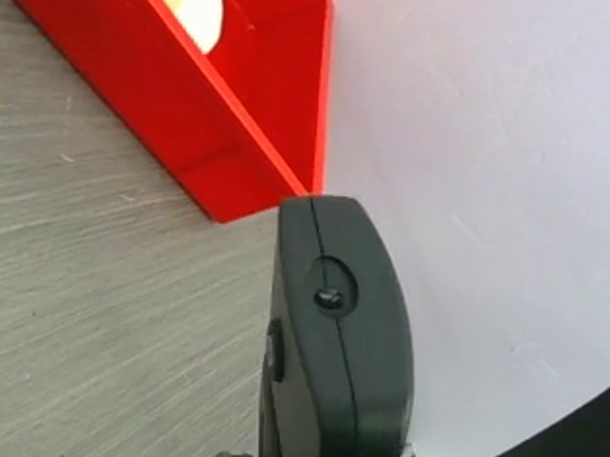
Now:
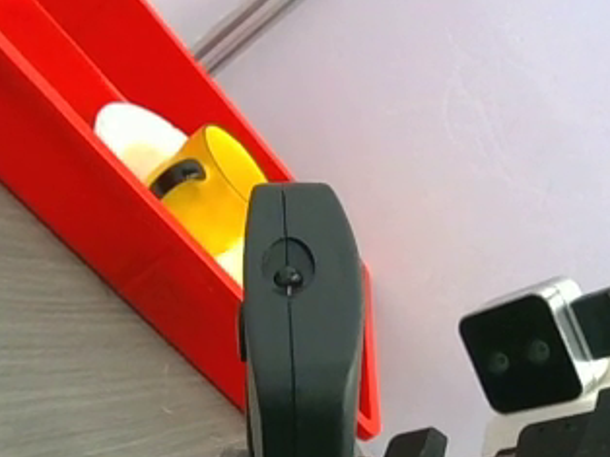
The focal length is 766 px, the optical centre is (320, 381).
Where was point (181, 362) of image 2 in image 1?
[90, 96]
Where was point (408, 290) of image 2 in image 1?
[378, 36]
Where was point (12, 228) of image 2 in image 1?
out of view
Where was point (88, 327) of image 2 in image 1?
out of view
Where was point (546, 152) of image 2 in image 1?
out of view
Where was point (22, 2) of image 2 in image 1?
out of view
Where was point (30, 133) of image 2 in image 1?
out of view
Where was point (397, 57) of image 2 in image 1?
out of view
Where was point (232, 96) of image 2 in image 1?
out of view
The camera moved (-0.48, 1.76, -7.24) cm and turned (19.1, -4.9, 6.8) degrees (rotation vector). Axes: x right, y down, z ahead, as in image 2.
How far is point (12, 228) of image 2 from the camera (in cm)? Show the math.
Same point in image 1: out of view, so can't triangulate
Depth: about 48.1 cm
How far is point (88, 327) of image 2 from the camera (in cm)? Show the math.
Same point in image 1: out of view, so can't triangulate
Depth: about 49.3 cm
